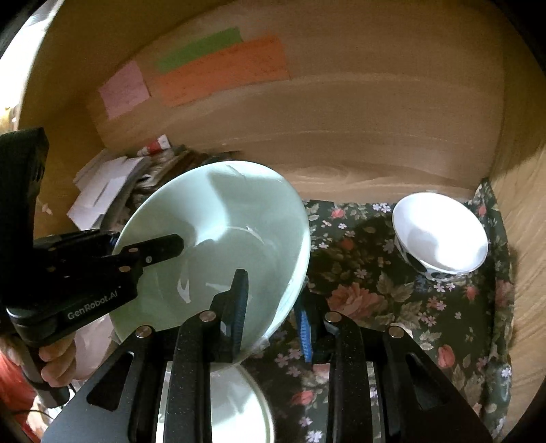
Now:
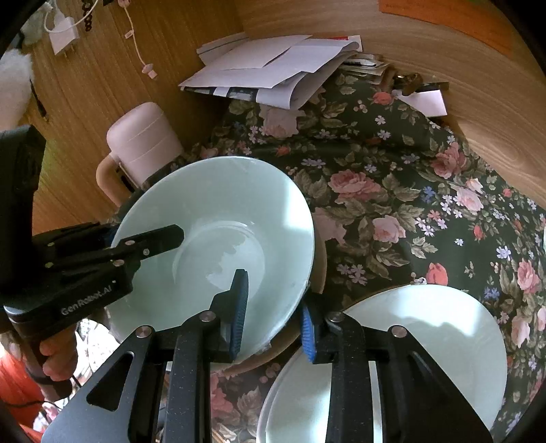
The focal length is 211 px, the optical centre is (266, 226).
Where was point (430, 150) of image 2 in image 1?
hidden
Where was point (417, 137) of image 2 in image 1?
hidden
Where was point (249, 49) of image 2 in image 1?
[99, 177]
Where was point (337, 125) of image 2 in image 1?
hidden
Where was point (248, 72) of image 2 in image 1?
[88, 212]
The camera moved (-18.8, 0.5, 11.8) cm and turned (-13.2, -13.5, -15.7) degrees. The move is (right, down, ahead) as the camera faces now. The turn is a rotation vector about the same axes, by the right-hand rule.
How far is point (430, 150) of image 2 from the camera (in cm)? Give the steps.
In image 1: hidden, so can't triangulate
Depth ~ 18.7 cm
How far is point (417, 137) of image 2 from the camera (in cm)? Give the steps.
In image 1: hidden, so can't triangulate
Depth ~ 18.2 cm
